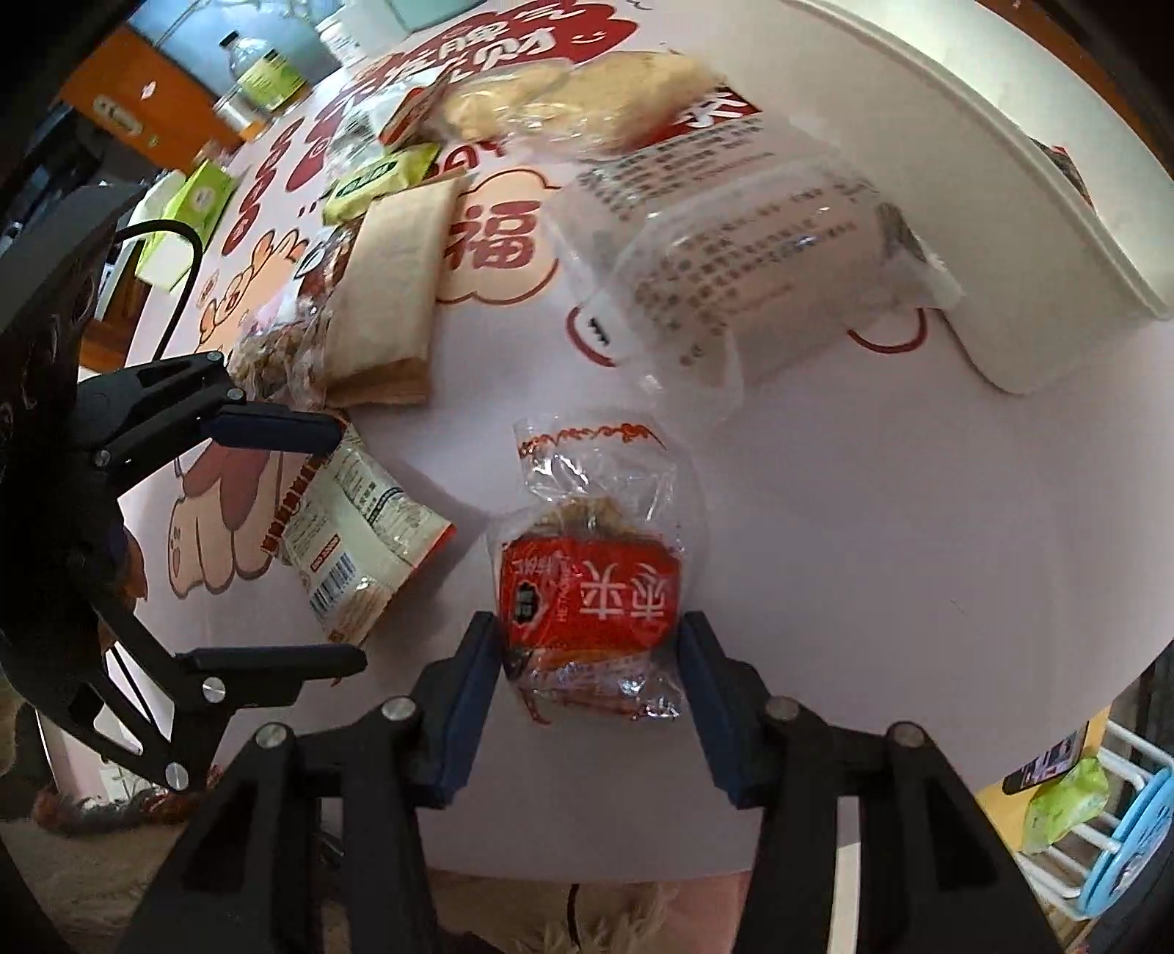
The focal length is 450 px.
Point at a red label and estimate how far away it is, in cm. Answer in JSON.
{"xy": [569, 594], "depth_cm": 10.9}
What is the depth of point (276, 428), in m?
0.140
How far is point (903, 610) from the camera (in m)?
0.110
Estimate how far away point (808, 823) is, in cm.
4.7
